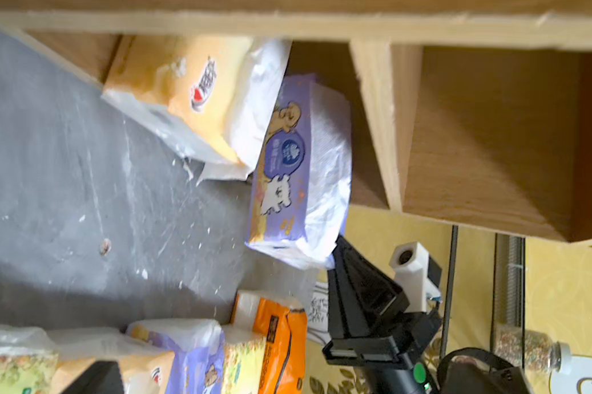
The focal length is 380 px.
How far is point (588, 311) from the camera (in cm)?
76.7
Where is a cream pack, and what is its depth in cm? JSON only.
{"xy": [188, 90], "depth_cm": 19.8}
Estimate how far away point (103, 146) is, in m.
0.24
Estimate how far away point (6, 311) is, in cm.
19.2
